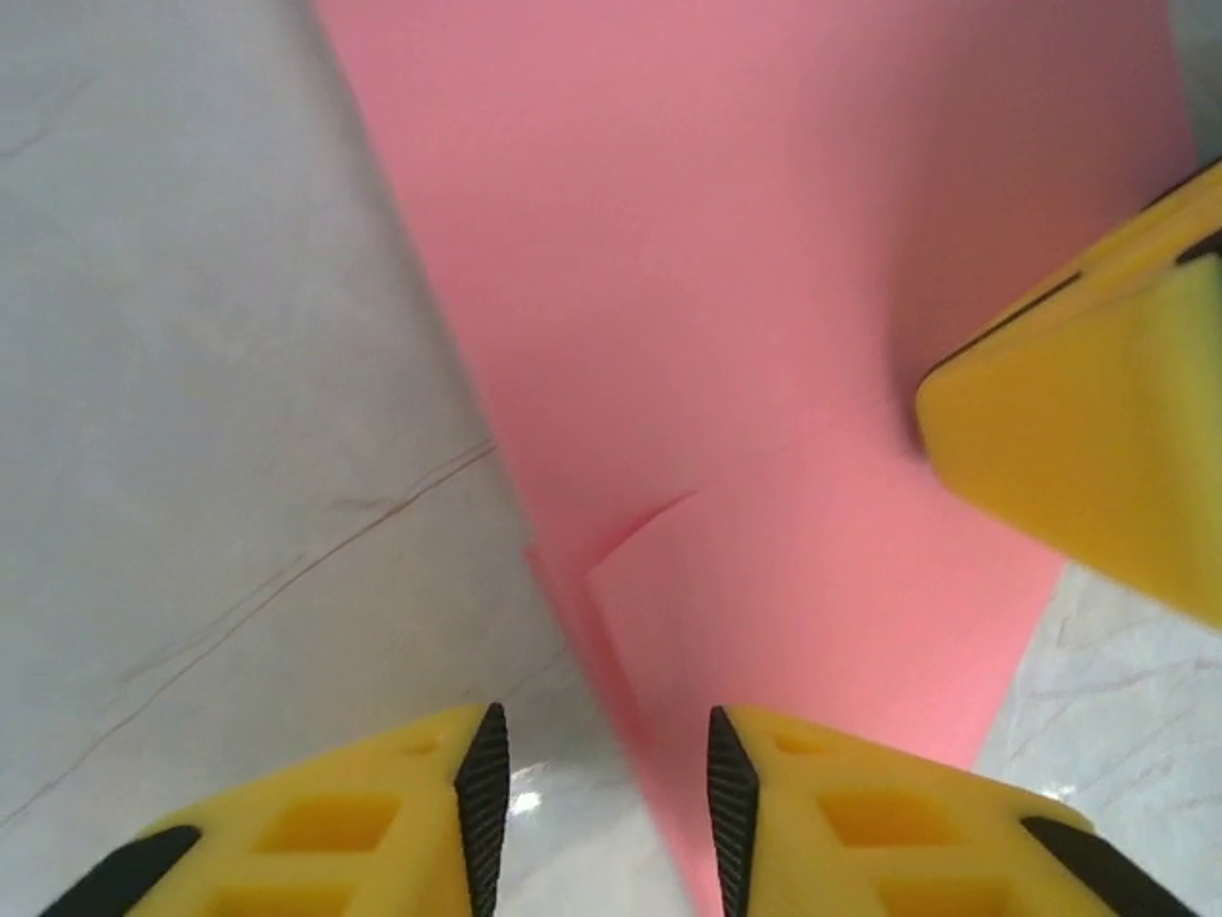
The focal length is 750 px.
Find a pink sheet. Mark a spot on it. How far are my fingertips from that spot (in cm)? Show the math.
Where the fingertips would meet: pixel (606, 744), depth ≈ 9.3 cm
Pink sheet: pixel (707, 228), depth ≈ 9.0 cm
Ahead = object depth − fingertip depth = 9.0 − 9.3 = -0.3 cm
Right of the fingertips ≈ 1.2 cm
Down from the fingertips ≈ -6.3 cm
Distance = √(ahead² + right² + down²) = √((-0.3)² + 1.2² + (-6.3)²) = 6.4 cm
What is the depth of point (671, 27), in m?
0.085
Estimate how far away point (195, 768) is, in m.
0.092
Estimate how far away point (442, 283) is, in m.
0.086
